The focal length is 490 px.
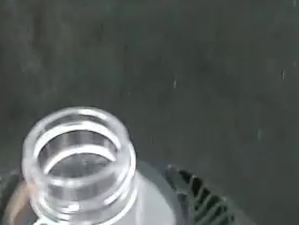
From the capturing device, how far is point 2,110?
201 millimetres

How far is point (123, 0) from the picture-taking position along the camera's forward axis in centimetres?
21.7

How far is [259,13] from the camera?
0.23m

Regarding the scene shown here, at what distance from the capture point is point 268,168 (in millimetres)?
219

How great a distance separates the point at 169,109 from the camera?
0.704 ft

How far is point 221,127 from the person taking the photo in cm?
21.8

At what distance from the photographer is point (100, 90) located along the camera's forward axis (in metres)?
0.21

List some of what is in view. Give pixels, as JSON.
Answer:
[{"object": "uncapped bottle", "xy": [82, 224]}]

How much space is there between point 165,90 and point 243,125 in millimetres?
38

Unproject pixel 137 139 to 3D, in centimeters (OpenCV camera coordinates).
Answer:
(-0.5, 1.2, 21.0)

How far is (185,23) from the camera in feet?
0.72

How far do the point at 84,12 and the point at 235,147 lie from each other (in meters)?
0.09

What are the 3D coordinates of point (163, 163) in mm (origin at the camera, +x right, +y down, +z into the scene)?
(6, 22, 211)

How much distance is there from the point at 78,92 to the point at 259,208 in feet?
0.31

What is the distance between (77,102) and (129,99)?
0.02 metres
